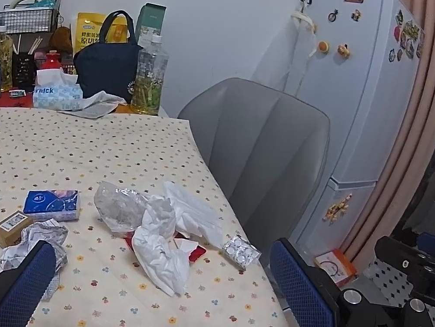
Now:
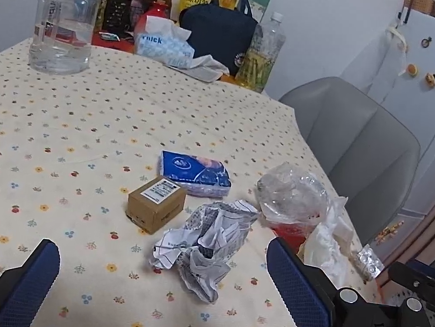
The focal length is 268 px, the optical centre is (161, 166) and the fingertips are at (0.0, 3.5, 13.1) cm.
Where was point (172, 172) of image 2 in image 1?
[30, 207]
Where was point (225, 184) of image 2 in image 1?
[70, 208]
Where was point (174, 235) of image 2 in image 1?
[9, 250]
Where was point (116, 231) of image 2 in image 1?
out of view
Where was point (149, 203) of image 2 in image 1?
[2, 232]
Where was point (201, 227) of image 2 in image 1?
[25, 242]
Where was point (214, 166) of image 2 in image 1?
[67, 195]
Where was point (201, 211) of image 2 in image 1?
[24, 231]
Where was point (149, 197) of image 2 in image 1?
[4, 227]
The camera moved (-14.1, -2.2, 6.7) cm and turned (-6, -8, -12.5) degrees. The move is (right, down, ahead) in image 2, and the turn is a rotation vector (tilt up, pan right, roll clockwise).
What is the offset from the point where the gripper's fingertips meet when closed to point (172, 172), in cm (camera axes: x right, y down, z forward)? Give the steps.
Same point in image 1: (30, 207)
Lens distortion: too large to triangulate
Depth ≈ 27.7 cm
Right of the camera = (x − centre x) × depth ÷ focal length = (172 − 161) × 27.7 ÷ 268 = 1.1 cm
Down from the camera = (y − centre y) × depth ÷ focal length = (172 − 166) × 27.7 ÷ 268 = 0.6 cm
From the fingertips = (right, down, depth) − fingertips = (1.1, 0.6, 27.7) − (0.0, 3.5, 13.1) = (1.1, -2.9, 14.6) cm
Between the fingers? no
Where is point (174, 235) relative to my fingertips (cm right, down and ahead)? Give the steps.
Same point in image 1: (9, 250)
Lens distortion: too large to triangulate
Depth ≈ 18.8 cm
Right of the camera = (x − centre x) × depth ÷ focal length = (174 − 161) × 18.8 ÷ 268 = 0.9 cm
Down from the camera = (y − centre y) × depth ÷ focal length = (235 − 166) × 18.8 ÷ 268 = 4.8 cm
From the fingertips = (right, down, depth) − fingertips = (0.9, 4.8, 18.8) − (0.0, 3.5, 13.1) = (0.9, 1.3, 5.7) cm
Between the fingers? no
